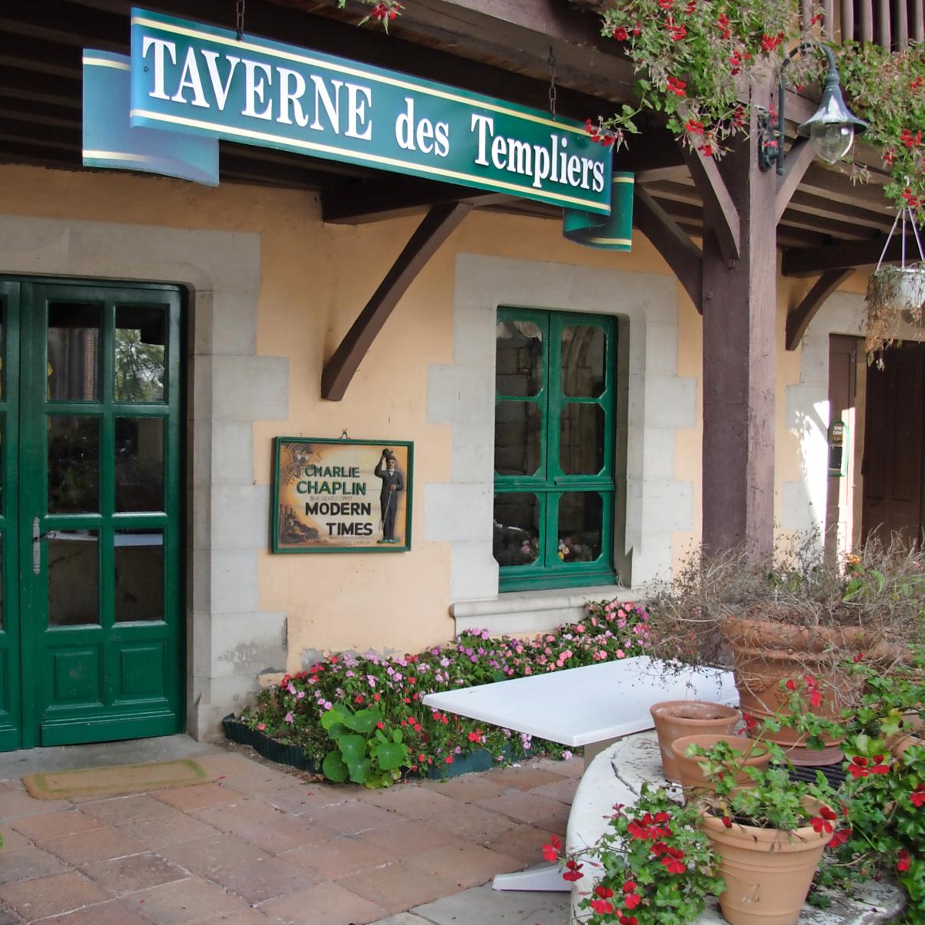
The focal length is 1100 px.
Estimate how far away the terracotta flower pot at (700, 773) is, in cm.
274.4
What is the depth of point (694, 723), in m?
2.963
